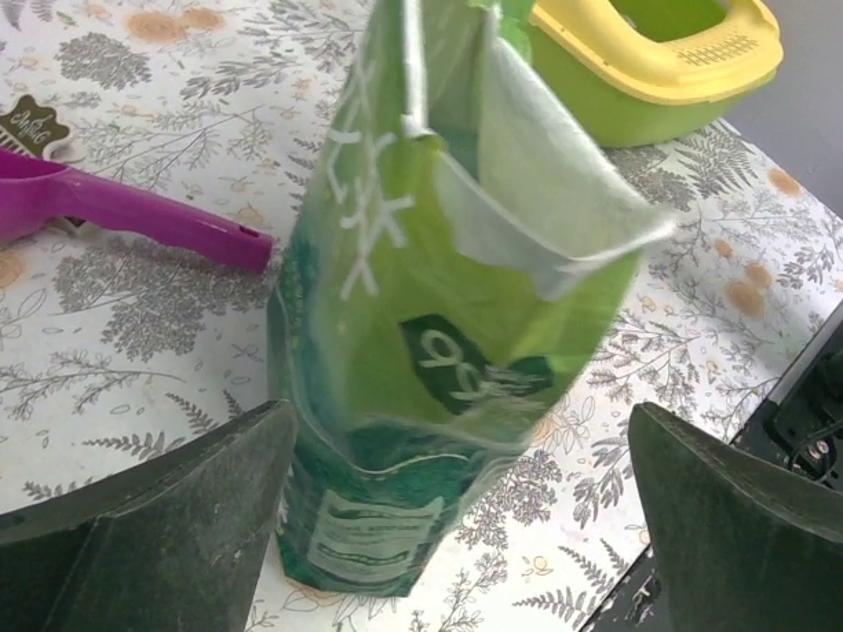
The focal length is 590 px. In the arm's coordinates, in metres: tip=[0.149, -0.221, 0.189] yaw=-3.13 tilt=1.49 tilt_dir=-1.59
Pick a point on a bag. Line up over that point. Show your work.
Bag: pixel (474, 230)
Going straight down, the gripper lands at: (447, 434)
Gap right in the image ~ -0.011 m (as if seen from straight overhead; perspective puts the point's pixel right of the landing spot)
Gap up in the image ~ 0.018 m
Image right, in the arm's axes = (cos(yaw), sin(yaw)) = (cos(-3.13), sin(-3.13)) = (-1.000, -0.012)
Image up, in the arm's axes = (-sin(yaw), cos(yaw)) = (0.012, -1.000)
Move = gap right * image right + gap up * image up = -0.011 * (-1.000, -0.012) + 0.018 * (0.012, -1.000) = (0.011, -0.018) m
Target = tip + move = (0.149, -0.221) + (0.011, -0.018) = (0.160, -0.239) m
Length of the move = sqrt(0.011**2 + (-0.018)**2) = 0.021 m
Already lined up (within 0.02 m)? 0.021 >= 0.02, so no
